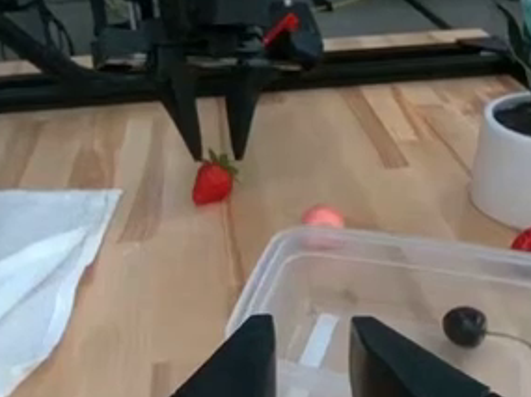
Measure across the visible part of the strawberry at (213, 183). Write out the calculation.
Actual size ~ 4.3 cm
Endpoints: (207, 204), (223, 154)
Apparent size = sqrt((223 - 207)**2 + (204 - 154)**2) = 52 px
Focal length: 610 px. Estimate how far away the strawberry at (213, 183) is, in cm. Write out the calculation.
Depth = focal length * actual size / apparent size = 610 * 4.3 / 52 = 50.4 cm
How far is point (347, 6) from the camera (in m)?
4.32
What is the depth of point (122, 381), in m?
0.35
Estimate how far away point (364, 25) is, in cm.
372.2
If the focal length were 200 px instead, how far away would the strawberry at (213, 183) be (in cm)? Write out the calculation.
Depth = focal length * actual size / apparent size = 200 * 4.3 / 52 = 16.5 cm
